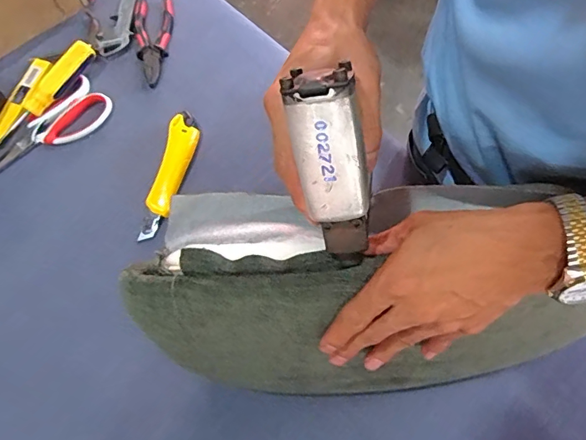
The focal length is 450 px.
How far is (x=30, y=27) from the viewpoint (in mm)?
665

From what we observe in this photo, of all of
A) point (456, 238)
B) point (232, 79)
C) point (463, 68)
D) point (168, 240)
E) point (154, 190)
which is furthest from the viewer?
point (232, 79)

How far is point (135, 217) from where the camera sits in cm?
55.7

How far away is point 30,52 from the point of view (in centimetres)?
66.1

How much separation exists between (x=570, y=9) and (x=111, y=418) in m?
0.531

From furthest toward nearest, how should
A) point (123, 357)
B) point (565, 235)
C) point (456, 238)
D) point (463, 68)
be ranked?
point (123, 357), point (463, 68), point (456, 238), point (565, 235)

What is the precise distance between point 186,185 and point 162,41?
226 millimetres

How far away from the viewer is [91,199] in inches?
22.56

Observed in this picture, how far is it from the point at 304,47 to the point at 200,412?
1.259 feet

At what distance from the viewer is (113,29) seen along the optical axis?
657 mm

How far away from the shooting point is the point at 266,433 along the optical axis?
1.559 ft

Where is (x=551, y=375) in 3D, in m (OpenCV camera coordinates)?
(0.266, 0.159, 0.436)

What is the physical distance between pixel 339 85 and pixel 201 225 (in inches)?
6.78

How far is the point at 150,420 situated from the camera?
1.608ft

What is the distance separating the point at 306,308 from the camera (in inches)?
12.82

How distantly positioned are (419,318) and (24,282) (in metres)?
0.453

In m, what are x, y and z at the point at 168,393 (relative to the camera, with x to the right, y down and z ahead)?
(-0.127, 0.181, 0.496)

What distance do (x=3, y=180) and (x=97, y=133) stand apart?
12.1cm

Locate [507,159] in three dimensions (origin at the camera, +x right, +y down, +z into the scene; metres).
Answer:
(0.165, -0.047, 0.323)

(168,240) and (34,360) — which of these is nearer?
(168,240)

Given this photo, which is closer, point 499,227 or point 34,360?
point 499,227

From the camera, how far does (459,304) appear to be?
10.71 inches

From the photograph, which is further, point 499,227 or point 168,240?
point 168,240
